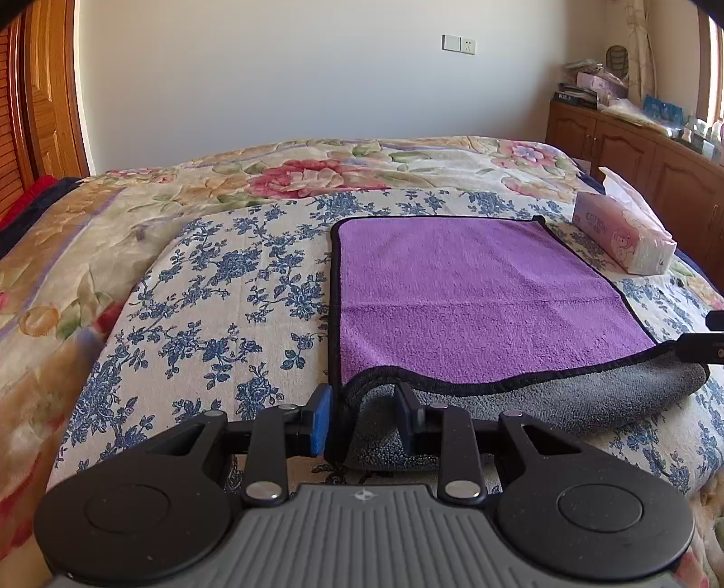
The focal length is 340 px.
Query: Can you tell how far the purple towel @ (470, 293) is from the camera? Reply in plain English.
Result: I'd say 270mm.
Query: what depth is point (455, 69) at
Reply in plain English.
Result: 1263mm or so.
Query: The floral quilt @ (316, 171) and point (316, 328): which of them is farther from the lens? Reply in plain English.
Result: My answer is the floral quilt @ (316, 171).
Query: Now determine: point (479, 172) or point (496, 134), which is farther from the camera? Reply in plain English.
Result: Point (496, 134), I'd say.
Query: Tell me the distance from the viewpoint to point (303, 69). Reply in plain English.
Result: 1197mm or so.
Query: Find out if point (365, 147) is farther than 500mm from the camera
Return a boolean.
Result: True
